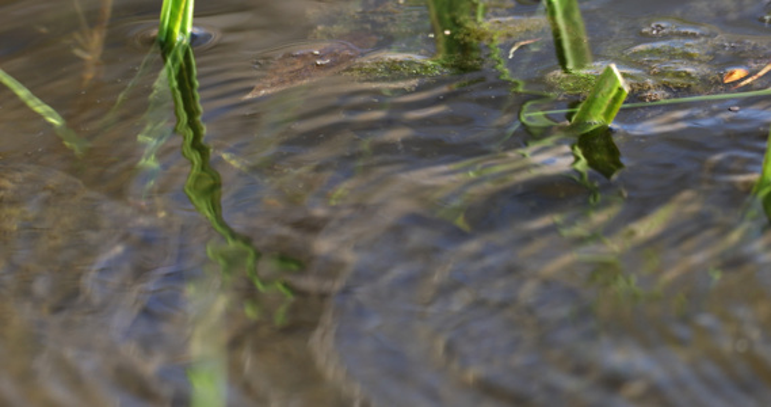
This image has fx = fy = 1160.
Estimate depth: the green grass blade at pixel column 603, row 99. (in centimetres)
Approximately 54.9 centimetres

